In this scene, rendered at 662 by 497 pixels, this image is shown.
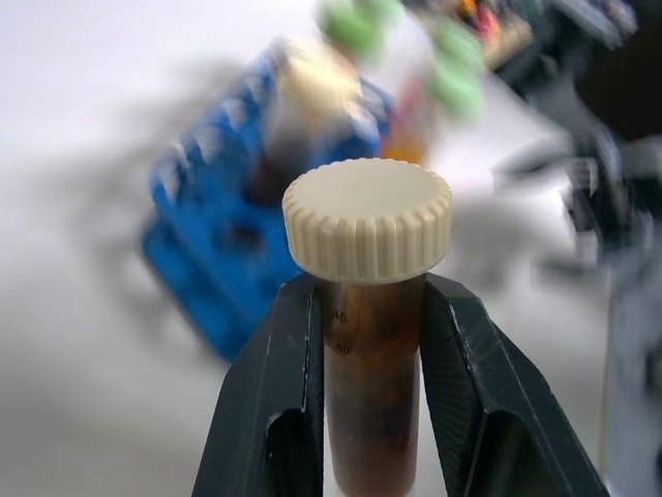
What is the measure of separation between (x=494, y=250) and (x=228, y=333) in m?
0.255

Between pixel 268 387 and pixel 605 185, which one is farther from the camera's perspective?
pixel 605 185

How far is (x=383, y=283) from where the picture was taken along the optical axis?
72 millimetres

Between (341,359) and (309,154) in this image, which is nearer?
(341,359)

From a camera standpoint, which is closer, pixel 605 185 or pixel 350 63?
pixel 350 63

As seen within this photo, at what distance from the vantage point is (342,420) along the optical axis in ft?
0.315

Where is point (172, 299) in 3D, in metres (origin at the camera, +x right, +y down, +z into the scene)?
(-0.080, 0.025, 0.205)

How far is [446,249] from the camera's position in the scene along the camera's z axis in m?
0.078

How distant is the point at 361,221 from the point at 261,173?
0.131 metres

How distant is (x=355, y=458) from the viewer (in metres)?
0.099

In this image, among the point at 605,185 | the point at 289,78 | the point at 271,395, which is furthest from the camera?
the point at 605,185

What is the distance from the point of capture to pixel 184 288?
0.208 m

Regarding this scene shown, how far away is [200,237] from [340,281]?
0.126m

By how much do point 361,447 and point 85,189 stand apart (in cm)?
20.1

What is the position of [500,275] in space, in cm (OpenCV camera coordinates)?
(14.1, 2.1, 34.1)

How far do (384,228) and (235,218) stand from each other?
0.140m

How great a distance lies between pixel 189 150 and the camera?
8.27 inches

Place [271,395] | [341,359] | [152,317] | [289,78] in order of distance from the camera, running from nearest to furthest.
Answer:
[271,395], [341,359], [289,78], [152,317]

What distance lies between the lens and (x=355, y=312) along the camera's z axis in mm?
82

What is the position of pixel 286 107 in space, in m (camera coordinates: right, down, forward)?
(-0.019, -0.059, 0.167)

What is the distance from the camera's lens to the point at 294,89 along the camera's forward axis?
0.159 meters

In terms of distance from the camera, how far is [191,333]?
0.200 metres

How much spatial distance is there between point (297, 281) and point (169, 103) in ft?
0.825
